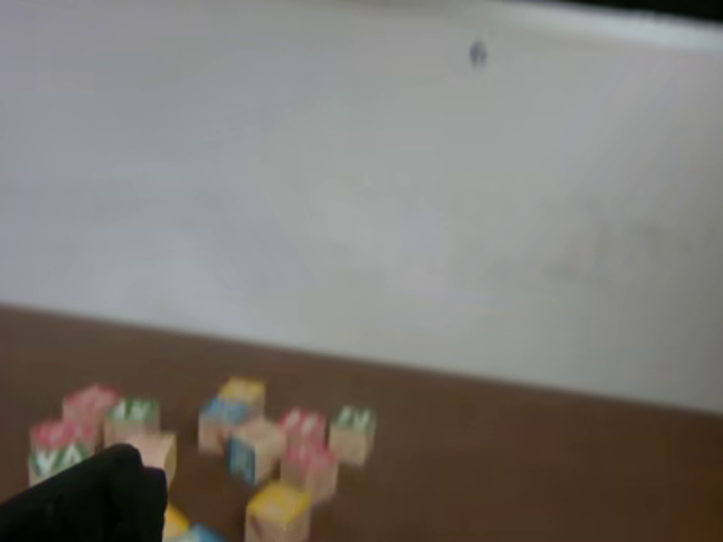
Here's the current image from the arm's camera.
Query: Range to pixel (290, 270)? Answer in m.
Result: 0.652 m
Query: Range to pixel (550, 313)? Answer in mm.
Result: 614 mm
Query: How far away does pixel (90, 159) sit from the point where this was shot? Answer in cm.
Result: 65.5 cm
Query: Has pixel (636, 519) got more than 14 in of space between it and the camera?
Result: yes
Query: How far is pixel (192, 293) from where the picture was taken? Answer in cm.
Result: 68.1 cm
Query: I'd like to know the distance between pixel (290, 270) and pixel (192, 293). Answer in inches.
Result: 4.6 in
